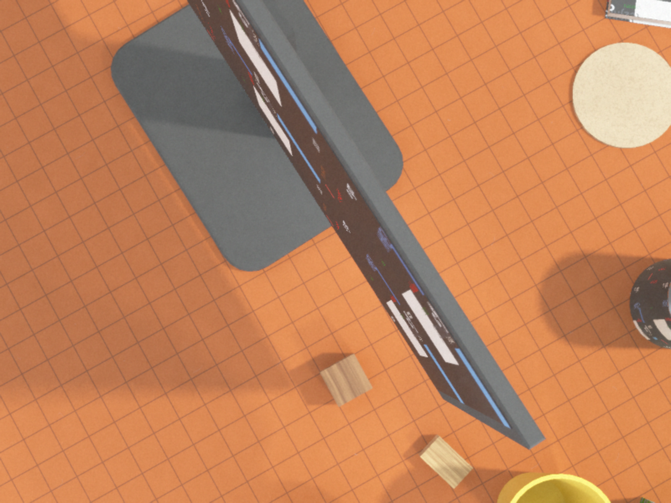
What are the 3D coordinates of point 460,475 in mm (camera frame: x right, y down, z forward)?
(100, 179, 859)

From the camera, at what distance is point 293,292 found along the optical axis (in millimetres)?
887

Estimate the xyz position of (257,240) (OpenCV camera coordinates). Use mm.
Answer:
(-64, -9, 880)

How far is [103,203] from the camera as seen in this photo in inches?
35.11

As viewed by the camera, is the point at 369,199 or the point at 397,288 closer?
the point at 369,199

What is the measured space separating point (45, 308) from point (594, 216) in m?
0.459

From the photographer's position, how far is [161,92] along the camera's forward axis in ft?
2.917

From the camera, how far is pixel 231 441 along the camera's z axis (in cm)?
87.8

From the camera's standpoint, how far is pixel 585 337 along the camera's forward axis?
34.85 inches

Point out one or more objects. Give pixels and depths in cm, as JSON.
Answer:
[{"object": "monitor", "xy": [272, 194], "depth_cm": 88.3}, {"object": "block", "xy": [445, 461], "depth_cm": 86.0}]

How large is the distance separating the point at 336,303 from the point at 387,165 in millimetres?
121

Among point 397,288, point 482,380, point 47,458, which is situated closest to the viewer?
point 482,380

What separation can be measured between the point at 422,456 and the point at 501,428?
0.392 metres

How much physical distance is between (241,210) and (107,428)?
0.208 meters

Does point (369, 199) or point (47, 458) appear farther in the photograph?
point (47, 458)

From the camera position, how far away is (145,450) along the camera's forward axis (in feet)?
2.876

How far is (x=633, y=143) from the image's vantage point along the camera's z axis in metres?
0.893

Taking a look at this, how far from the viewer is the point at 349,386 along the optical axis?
0.851 meters
